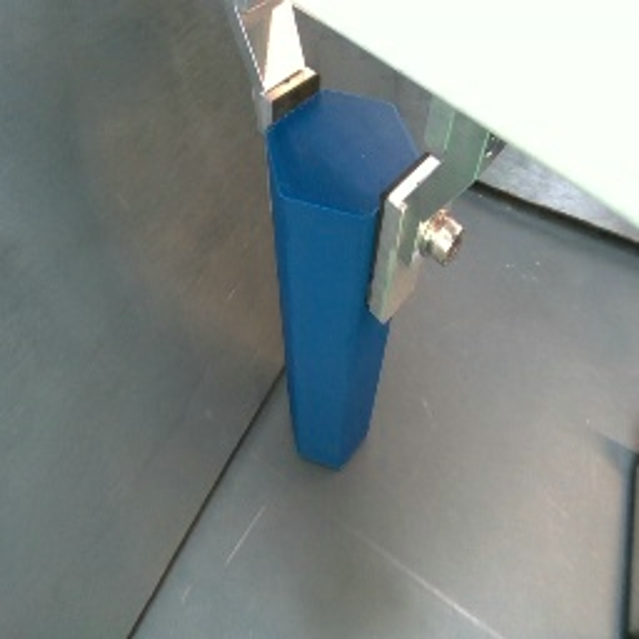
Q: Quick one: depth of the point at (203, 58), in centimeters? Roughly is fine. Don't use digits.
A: Twenty-four centimetres
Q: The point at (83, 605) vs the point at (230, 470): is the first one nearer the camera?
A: Yes
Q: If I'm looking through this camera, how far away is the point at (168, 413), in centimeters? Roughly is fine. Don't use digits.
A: Twenty-one centimetres
